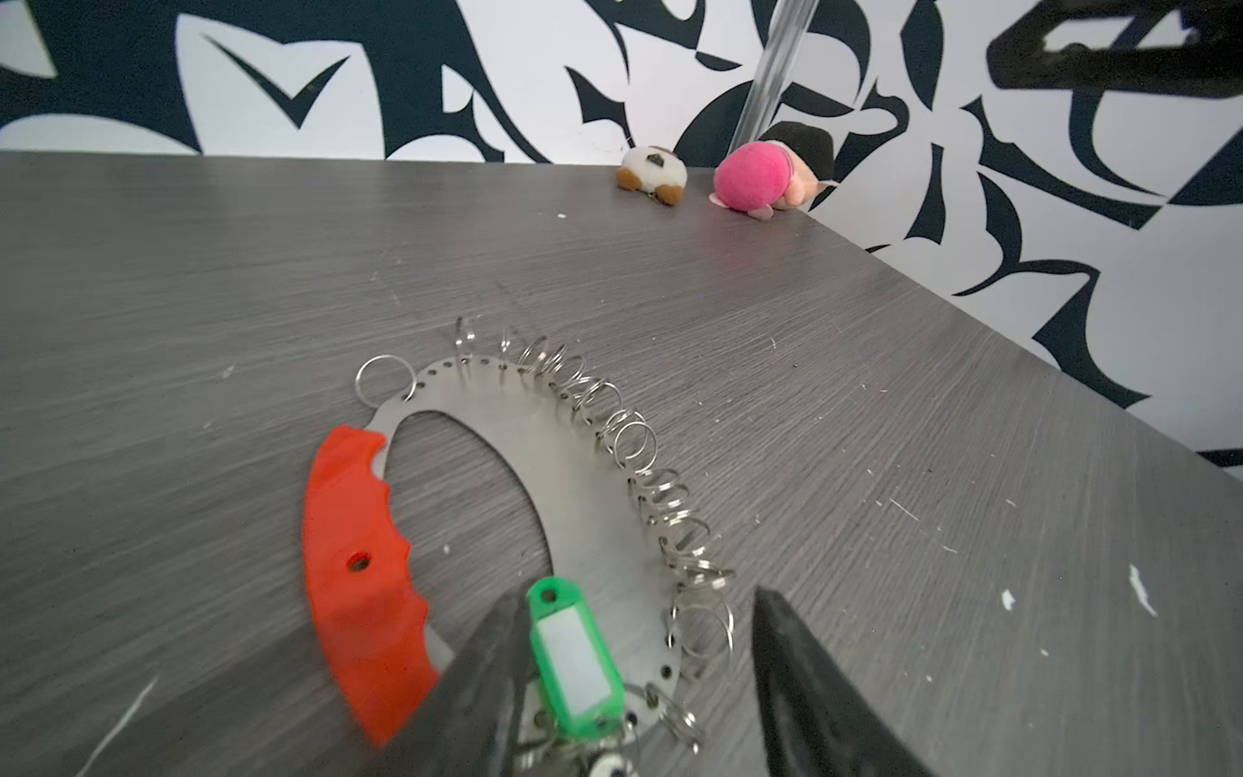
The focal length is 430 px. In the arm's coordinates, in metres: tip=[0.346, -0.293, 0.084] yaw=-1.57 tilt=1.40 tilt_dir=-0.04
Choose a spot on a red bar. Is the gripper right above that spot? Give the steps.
Red bar: at (357, 572)
Where the gripper would land: (587, 708)
Offset right in the image ≈ -0.078 m
Offset up in the image ≈ 0.034 m
Image right, in the arm's axes = (cos(yaw), sin(yaw)) = (cos(-1.57), sin(-1.57)) = (0.001, -1.000)
Image up, in the arm's axes = (-sin(yaw), cos(yaw)) = (1.000, 0.001)
Move = offset right × image right + offset up × image up = -0.078 × (0.001, -1.000) + 0.034 × (1.000, 0.001) = (0.034, 0.078) m
Target = tip + move = (0.346, -0.293) + (0.034, 0.078) = (0.380, -0.215) m
Length of the move = √(0.034² + 0.078²) = 0.085 m
Lined up (within 0.02 m)? 0.085 ≥ 0.02, so no
